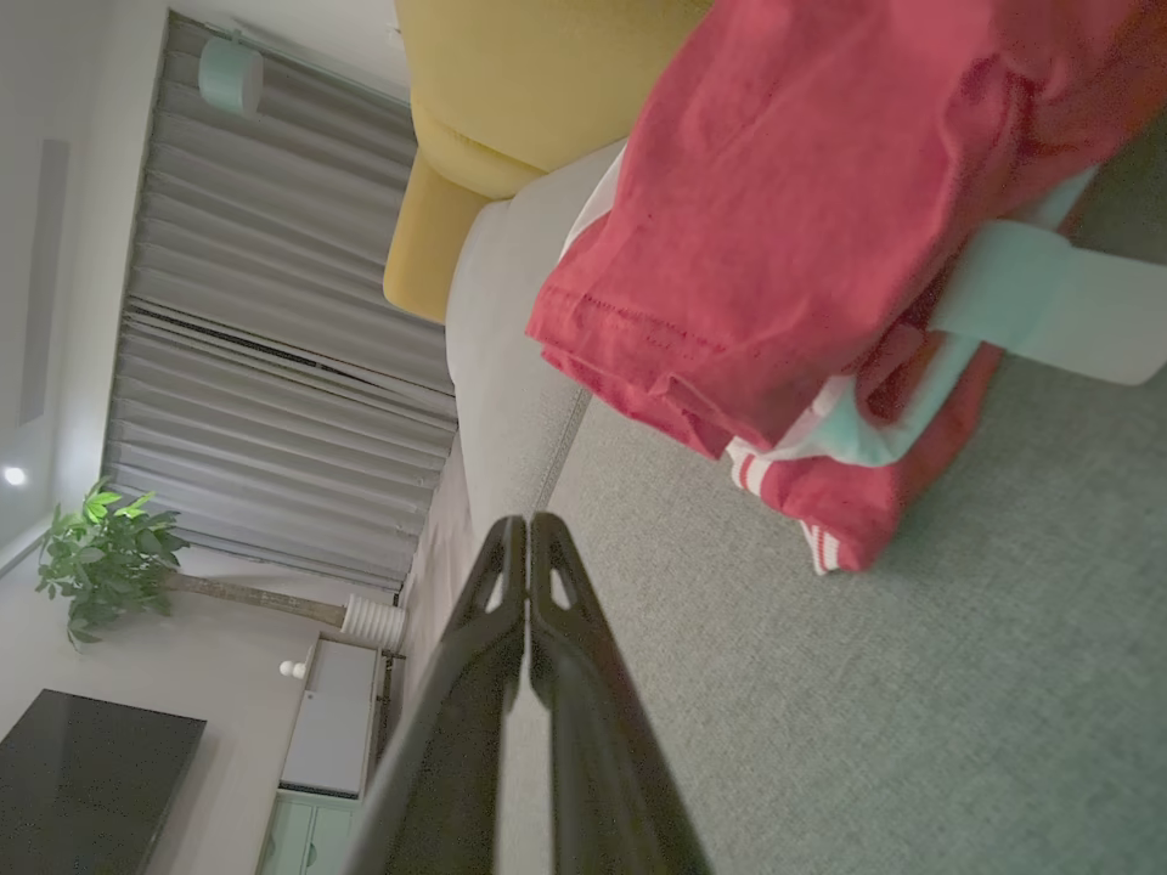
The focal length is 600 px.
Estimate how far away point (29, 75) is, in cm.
248.6
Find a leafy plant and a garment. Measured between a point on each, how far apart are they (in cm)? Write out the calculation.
Leafy plant: pixel (107, 554), depth ≈ 300.7 cm
Garment: pixel (857, 123), depth ≈ 13.2 cm
Difference across the image ≈ 222.0 cm
Depth difference = 300.7 − 13.2 = 287.5 cm
Total distance = √(difference across the image² + depth difference²) = √(222.0² + 287.5²) = 363.2 cm
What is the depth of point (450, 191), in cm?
252.7
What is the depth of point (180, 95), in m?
3.047
